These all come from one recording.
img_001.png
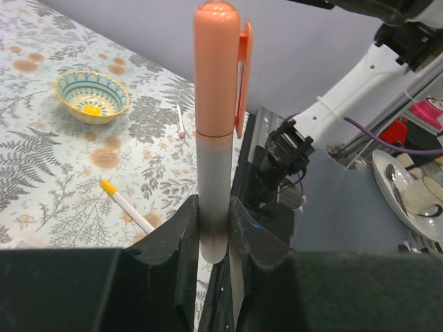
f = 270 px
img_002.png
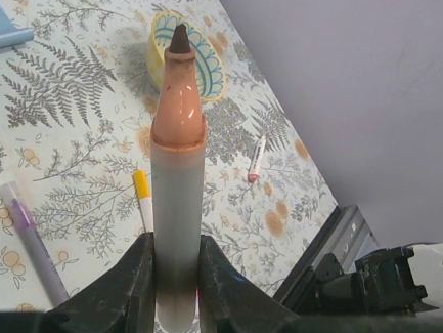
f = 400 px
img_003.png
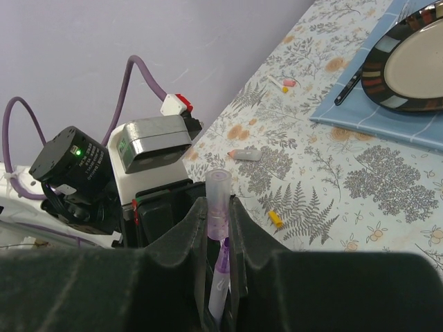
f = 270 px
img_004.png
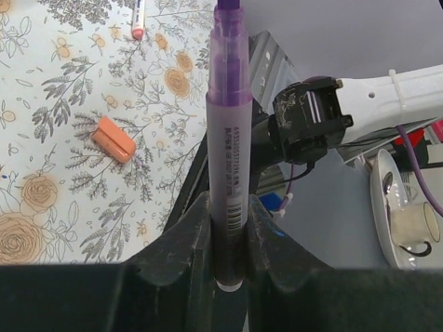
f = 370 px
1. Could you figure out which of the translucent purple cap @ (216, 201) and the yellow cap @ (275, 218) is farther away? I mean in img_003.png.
yellow cap
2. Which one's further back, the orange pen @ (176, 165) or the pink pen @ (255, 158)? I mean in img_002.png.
pink pen
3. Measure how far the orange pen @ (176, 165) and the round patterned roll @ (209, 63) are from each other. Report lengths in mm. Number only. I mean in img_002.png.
462
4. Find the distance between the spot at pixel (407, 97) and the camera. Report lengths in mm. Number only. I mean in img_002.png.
714
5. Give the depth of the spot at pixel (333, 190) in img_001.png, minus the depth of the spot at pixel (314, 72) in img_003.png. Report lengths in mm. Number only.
115
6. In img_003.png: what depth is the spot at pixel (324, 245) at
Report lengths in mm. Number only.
383
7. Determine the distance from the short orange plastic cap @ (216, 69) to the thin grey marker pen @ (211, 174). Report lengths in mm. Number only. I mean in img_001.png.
41
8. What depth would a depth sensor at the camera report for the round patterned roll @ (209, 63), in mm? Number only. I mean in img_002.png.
543
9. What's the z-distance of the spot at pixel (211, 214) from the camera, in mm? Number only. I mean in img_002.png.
481
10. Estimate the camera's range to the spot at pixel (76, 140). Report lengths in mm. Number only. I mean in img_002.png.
377
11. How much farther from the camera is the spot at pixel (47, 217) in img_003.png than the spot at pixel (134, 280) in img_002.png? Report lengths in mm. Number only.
330
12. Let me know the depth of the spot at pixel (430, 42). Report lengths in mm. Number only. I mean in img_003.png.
415
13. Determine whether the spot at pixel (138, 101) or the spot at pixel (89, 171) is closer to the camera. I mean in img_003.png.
spot at pixel (89, 171)
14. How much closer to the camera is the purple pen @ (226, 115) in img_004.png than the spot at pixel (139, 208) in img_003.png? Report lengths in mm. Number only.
107
